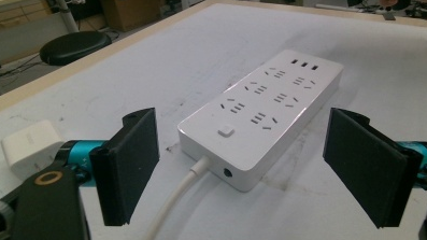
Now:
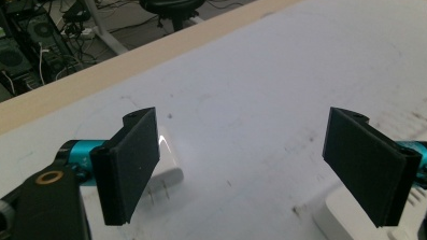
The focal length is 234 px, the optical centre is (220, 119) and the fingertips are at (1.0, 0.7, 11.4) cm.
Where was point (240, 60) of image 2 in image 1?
[125, 69]
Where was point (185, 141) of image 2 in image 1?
[75, 131]
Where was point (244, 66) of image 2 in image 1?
[129, 71]
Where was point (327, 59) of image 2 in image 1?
[194, 54]
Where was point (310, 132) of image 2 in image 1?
[180, 100]
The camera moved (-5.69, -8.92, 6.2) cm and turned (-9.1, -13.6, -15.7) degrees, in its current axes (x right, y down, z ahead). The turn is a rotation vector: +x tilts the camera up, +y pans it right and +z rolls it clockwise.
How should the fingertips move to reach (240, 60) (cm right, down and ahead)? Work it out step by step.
In image 1: (125, 69)
Lens distortion: small
With the camera's turn undone = (125, 69) rotated by (9.1, 13.6, 15.7) degrees = (203, 16)
Disparity in y = 16 - 60 = -44 px
Pixels from centre = 16 - 119 = -103 px
Depth = (focal length * move down - pixels from centre * move ahead) / disparity = (234 * (-8.92) - (-103) * 6.2) / (-44) = (-2087.28 - (-638.6)) / (-44) = -1448.68 / (-44) = 32.9 cm
Right of the camera = (x - centre x) * depth / focal length = (240 - 220) * 32.9 / 234 = 2.8 cm
Down from the camera = (y - centre y) * depth / focal length = (60 - 119) * 32.9 / 234 = -8.3 cm
Offset = (right, down, depth) - fingertips = (2.8, -8.3, 32.9) - (1.0, 0.7, 11.4) = (1.8, -9.0, 21.5) cm
Between the fingers? no
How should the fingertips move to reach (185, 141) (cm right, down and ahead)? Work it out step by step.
In image 1: (75, 131)
Lens distortion: small
With the camera's turn undone = (75, 131) rotated by (9.1, 13.6, 15.7) degrees = (148, 66)
Disparity in y = 66 - 141 = -75 px
Pixels from centre = 66 - 119 = -53 px
Depth = (focal length * move down - pixels from centre * move ahead) / disparity = (234 * (-8.92) - (-53) * 6.2) / (-75) = (-2087.28 - (-328.6)) / (-75) = -1758.68 / (-75) = 23.4 cm
Right of the camera = (x - centre x) * depth / focal length = (185 - 220) * 23.4 / 234 = -3.5 cm
Down from the camera = (y - centre y) * depth / focal length = (141 - 119) * 23.4 / 234 = 2.2 cm
Offset = (right, down, depth) - fingertips = (-3.5, 2.2, 23.4) - (1.0, 0.7, 11.4) = (-4.5, 1.5, 12.0) cm
Between the fingers? no
